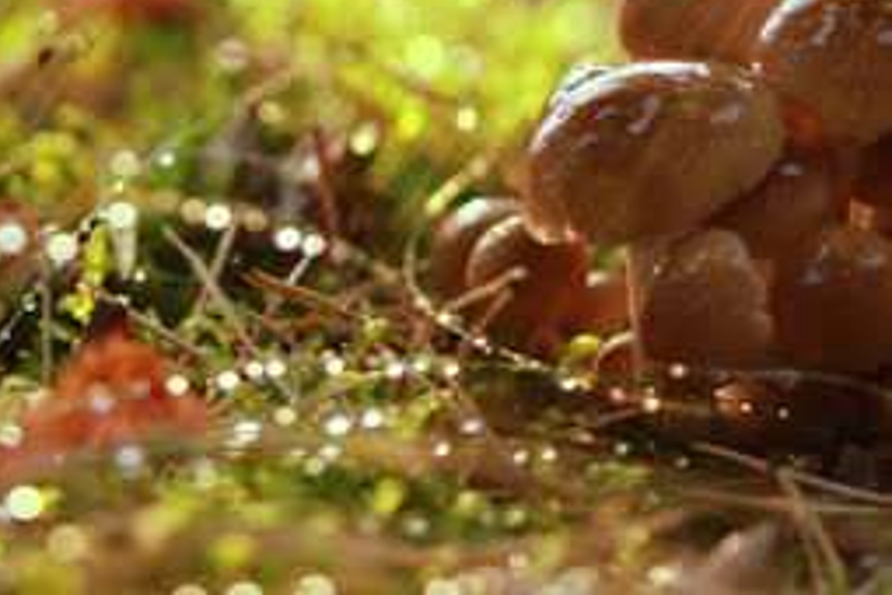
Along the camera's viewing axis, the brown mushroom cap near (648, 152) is 37.4 cm out.
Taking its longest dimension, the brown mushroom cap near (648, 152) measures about 3.2 cm.
